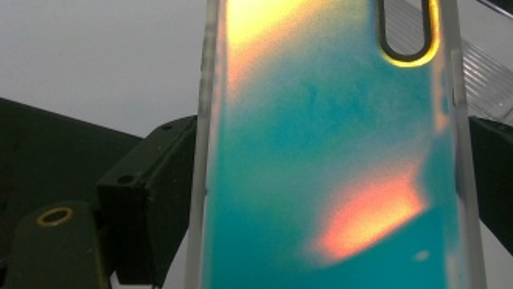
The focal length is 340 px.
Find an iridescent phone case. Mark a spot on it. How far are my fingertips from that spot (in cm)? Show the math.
Where the fingertips would meet: at (325, 138), depth ≈ 11.2 cm
Iridescent phone case: at (335, 221), depth ≈ 7.7 cm
Forward = object depth - fingertip depth = 7.7 - 11.2 = -3.5 cm
Right of the fingertips ≈ -0.1 cm
Down from the fingertips ≈ 1.8 cm
Distance = √(forward² + right² + down²) = √((-3.5)² + (-0.1)² + 1.8²) = 3.9 cm
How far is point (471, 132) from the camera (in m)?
0.09
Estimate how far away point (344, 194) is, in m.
0.08
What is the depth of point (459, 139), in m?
0.08
